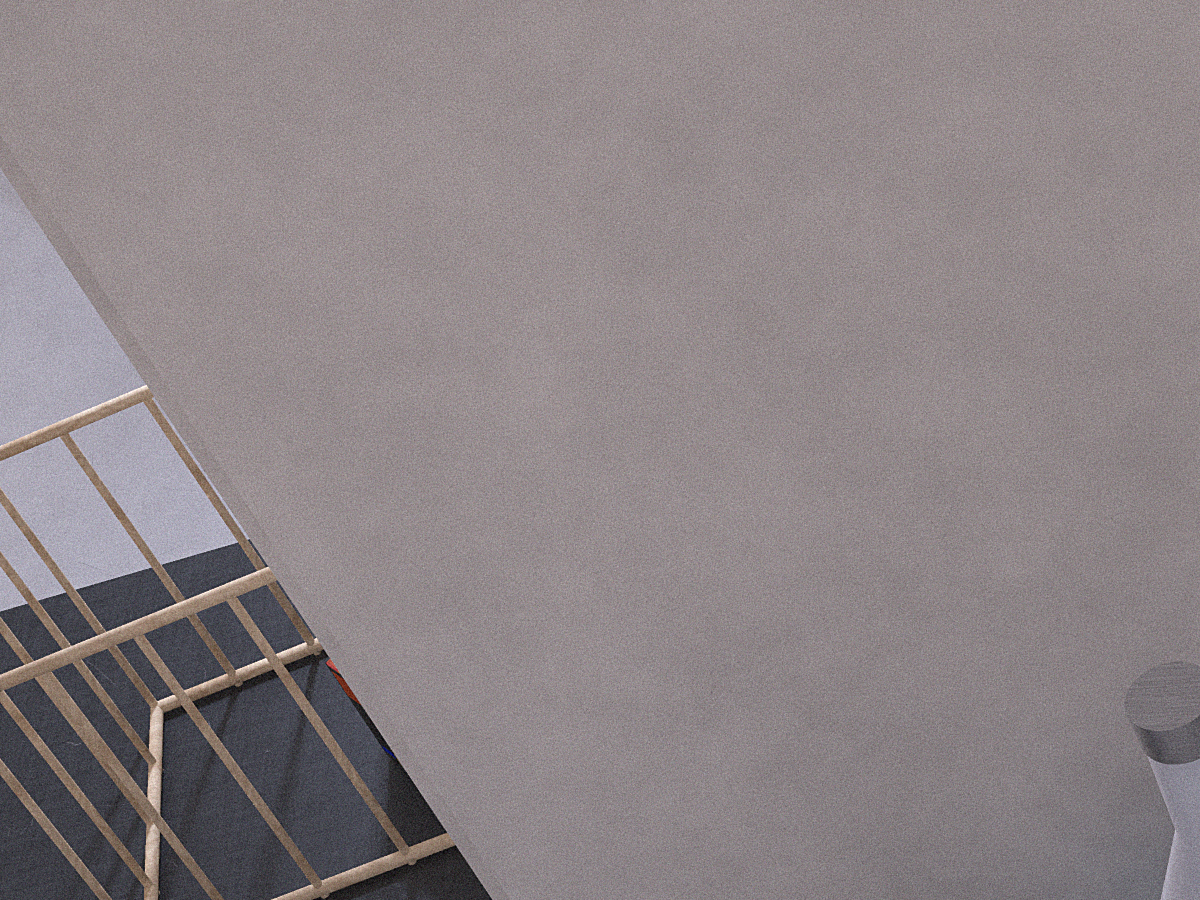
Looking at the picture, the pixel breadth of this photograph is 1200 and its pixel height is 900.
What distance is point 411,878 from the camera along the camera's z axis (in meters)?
1.52

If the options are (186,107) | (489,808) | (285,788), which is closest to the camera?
(186,107)

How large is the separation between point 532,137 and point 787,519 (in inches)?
7.06

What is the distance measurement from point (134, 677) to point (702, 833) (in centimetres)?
62.3

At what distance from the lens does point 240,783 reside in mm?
1486

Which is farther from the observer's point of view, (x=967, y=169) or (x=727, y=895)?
(x=727, y=895)

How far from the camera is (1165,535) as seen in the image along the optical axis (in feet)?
3.42

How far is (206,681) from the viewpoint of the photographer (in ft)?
5.62

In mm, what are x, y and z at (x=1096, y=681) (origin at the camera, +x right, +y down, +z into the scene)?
(179, 83, 1088)

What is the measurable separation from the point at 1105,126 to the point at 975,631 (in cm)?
21.6

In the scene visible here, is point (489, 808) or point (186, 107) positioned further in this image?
point (489, 808)

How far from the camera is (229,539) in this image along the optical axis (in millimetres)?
2930

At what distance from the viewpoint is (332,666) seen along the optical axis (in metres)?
1.55

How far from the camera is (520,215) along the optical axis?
95.7cm

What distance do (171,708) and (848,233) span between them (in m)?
0.83

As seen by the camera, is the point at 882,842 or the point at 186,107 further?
the point at 882,842

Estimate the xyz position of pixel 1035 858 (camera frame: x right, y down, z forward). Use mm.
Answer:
(166, 156, 1148)

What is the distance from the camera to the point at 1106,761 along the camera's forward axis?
43.87 inches

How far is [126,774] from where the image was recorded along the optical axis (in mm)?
1477

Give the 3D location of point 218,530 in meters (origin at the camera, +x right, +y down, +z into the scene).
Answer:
(-0.373, 0.079, 2.949)

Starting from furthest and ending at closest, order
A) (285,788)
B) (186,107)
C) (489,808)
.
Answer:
(285,788) → (489,808) → (186,107)

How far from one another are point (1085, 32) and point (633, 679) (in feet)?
1.00

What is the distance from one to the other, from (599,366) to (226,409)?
12.6 centimetres
